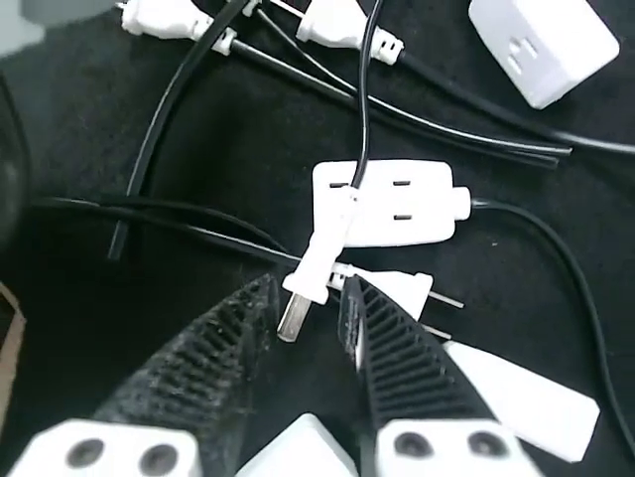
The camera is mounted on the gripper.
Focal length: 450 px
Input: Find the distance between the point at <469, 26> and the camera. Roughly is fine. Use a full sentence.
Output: The photo places the point at <469, 26> at a depth of 175 millimetres.
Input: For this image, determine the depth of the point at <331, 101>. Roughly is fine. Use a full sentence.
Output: The distance from the camera to the point at <331, 101> is 173 millimetres.
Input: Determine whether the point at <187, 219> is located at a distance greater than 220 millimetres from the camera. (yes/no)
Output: no
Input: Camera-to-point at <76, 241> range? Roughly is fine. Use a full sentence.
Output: Looking through the camera, the point at <76, 241> is about 169 millimetres away.
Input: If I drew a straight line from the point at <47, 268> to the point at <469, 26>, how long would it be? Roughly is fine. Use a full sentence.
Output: The distance separating the point at <47, 268> and the point at <469, 26> is roughly 185 millimetres.
